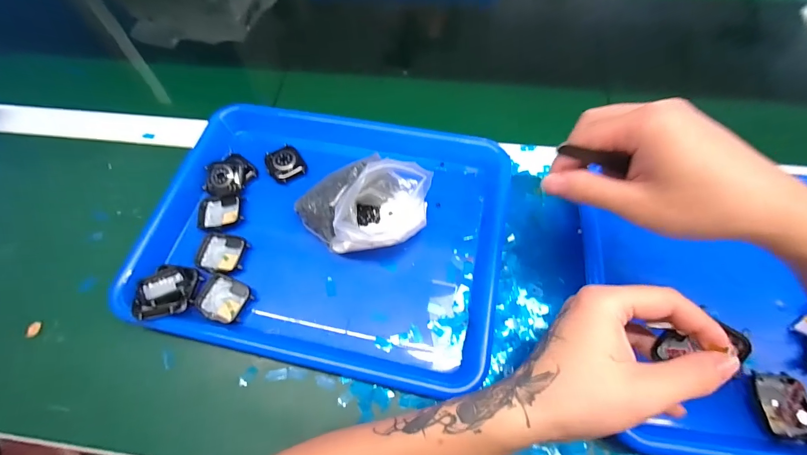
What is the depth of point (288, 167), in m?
0.39
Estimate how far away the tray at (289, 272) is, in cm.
35.0
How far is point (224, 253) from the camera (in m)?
0.34
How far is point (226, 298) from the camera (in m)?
0.33
